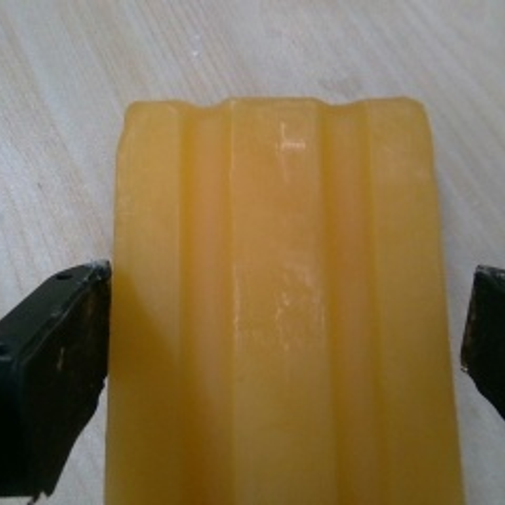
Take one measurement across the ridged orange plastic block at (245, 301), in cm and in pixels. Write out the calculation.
Physical size ~ 6.4 cm
Edge pixels: (112, 301), (445, 301)
Apparent size = 445 - 112 = 333 px
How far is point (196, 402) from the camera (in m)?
0.078
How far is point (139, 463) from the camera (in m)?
0.077
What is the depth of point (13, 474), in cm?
6.4
